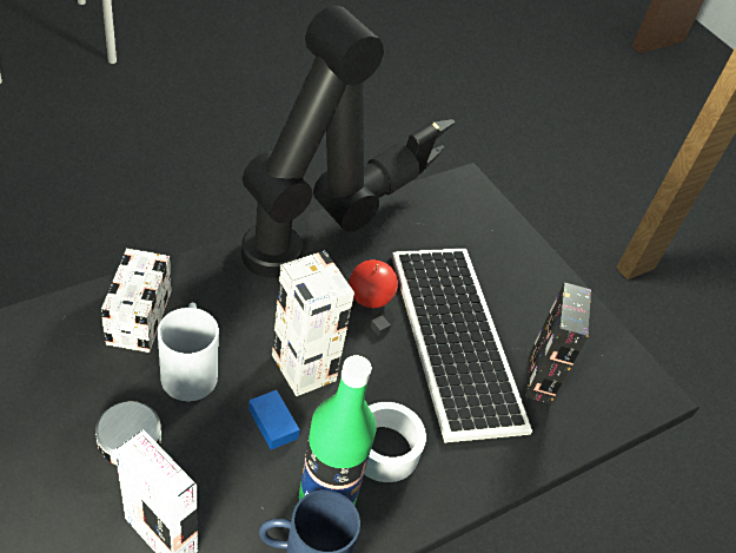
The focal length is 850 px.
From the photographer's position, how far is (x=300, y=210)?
4.244 ft

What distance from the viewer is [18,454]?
1.107 m

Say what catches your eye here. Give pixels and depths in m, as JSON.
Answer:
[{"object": "mug", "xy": [320, 531], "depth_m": 1.097}, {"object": "bottle", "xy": [340, 435], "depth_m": 0.961}, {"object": "box", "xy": [311, 322], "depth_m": 1.107}]

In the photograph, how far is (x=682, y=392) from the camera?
1.340 m

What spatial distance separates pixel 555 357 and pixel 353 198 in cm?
39.1

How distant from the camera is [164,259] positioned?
1.256 m

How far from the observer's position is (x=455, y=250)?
145.4cm

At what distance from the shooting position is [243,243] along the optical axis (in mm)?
1369

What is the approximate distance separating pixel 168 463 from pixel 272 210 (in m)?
0.444

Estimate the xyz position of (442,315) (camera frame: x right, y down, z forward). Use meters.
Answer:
(0.116, 0.061, 1.350)

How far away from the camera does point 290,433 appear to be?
3.811ft

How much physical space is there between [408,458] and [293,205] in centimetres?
40.8

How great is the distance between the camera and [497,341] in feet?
4.382

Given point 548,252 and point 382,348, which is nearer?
point 382,348

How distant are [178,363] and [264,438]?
16.0 centimetres

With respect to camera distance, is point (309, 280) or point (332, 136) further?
point (332, 136)

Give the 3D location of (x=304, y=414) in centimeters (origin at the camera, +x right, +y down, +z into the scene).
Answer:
(-9.1, 19.6, 121.3)
